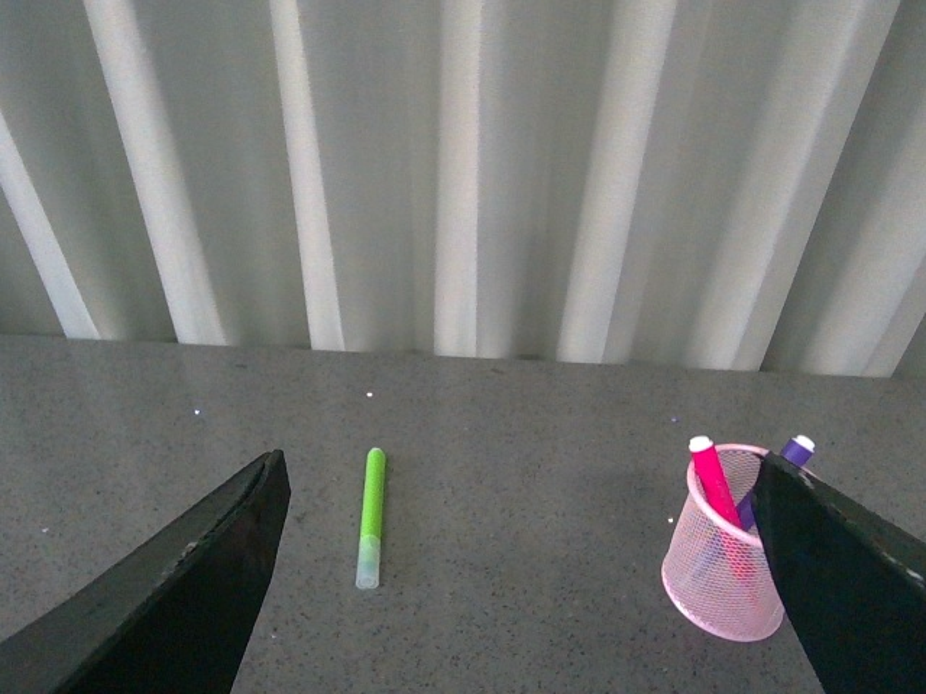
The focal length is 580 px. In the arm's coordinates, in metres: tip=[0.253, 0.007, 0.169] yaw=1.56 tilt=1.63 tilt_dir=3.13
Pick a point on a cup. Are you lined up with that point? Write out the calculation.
Cup: pixel (722, 566)
Where the gripper would land if lowered straight down: below the image
Error right in the image ≈ 0.158 m
Error up in the image ≈ 0.180 m
Image right, in the arm's axes = (cos(yaw), sin(yaw)) = (cos(1.56), sin(1.56)) = (0.011, 1.000)
Image up, in the arm's axes = (-sin(yaw), cos(yaw)) = (-1.000, 0.011)
Move = error right × image right + error up × image up = 0.158 × (0.011, 1.000) + 0.180 × (-1.000, 0.011) = (-0.178, 0.160) m
New position = tip + move = (0.253, 0.007) + (-0.178, 0.160) = (0.075, 0.167) m
Distance to move = √((-0.178)² + 0.160²) = 0.239 m
Lined up (within 0.02 m)? 0.239 ≥ 0.02, so no
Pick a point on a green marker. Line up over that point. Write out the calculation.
Green marker: pixel (372, 515)
Where the gripper would land if lowered straight down: below the image
Error right in the image ≈ -0.073 m
Error up in the image ≈ 0.264 m
Image right, in the arm's axes = (cos(yaw), sin(yaw)) = (cos(1.56), sin(1.56)) = (0.011, 1.000)
Image up, in the arm's axes = (-sin(yaw), cos(yaw)) = (-1.000, 0.011)
Move = error right × image right + error up × image up = -0.073 × (0.011, 1.000) + 0.264 × (-1.000, 0.011) = (-0.265, -0.070) m
New position = tip + move = (0.253, 0.007) + (-0.265, -0.070) = (-0.012, -0.063) m
Distance to move = √((-0.265)² + (-0.070)²) = 0.274 m
Already lined up (within 0.02 m)? 0.274 ≥ 0.02, so no
